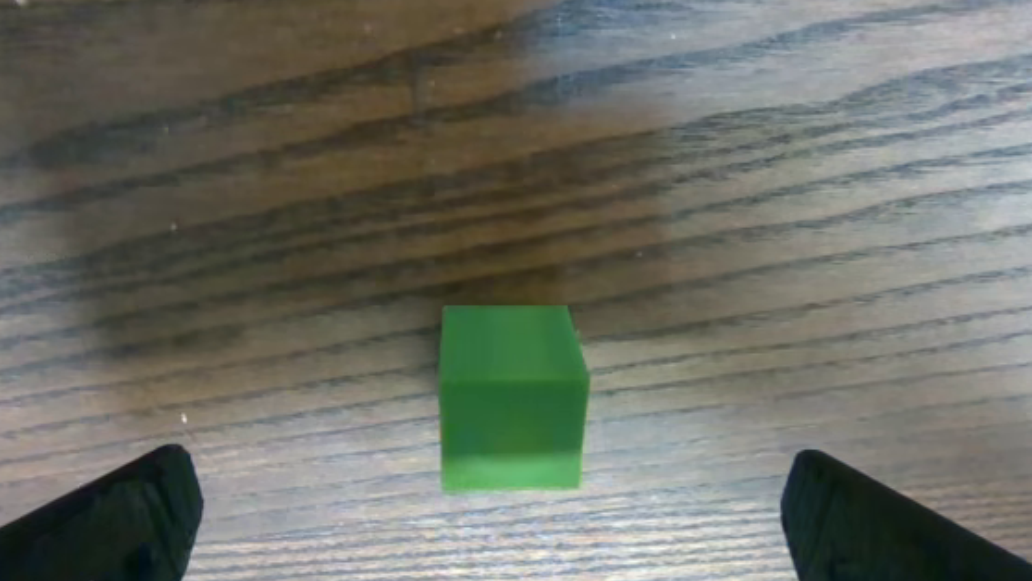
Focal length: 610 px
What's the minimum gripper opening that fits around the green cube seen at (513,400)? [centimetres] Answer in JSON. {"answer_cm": 2.5}
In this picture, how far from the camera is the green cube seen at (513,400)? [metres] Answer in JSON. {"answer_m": 0.104}
